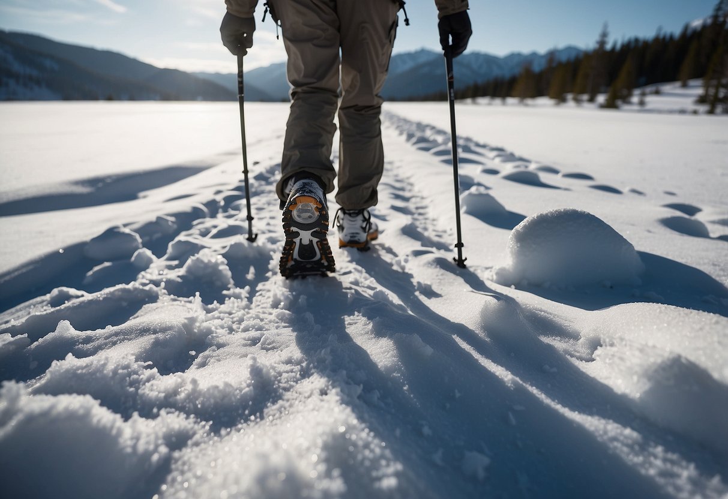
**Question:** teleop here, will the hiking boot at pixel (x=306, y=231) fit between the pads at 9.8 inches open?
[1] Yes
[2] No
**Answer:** [1] Yes

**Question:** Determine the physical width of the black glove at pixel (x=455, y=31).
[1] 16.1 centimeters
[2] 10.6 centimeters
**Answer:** [2] 10.6 centimeters

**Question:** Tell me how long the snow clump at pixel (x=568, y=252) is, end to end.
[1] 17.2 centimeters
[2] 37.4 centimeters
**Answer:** [2] 37.4 centimeters

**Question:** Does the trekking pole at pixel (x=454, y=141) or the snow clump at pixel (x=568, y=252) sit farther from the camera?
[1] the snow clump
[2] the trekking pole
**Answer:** [2] the trekking pole

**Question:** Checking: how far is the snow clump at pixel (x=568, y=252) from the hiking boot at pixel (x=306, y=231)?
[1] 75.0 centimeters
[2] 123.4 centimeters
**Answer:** [1] 75.0 centimeters

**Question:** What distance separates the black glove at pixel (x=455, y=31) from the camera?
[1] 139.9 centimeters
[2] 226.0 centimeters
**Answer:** [1] 139.9 centimeters

